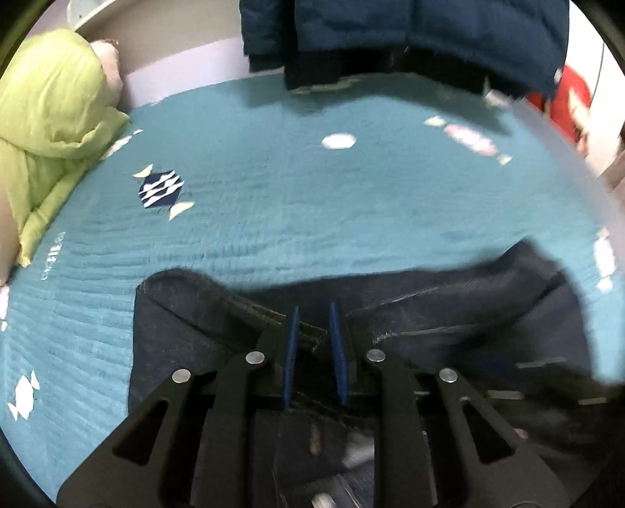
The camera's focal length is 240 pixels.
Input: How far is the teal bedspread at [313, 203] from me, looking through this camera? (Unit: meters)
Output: 0.242
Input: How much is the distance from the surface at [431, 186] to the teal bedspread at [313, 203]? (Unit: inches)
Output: 5.7
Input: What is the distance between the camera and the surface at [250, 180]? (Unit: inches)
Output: 10.5
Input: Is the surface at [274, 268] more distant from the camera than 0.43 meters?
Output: No
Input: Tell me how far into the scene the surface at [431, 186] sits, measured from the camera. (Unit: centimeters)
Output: 25.6
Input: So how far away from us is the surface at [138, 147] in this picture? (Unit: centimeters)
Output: 35.0
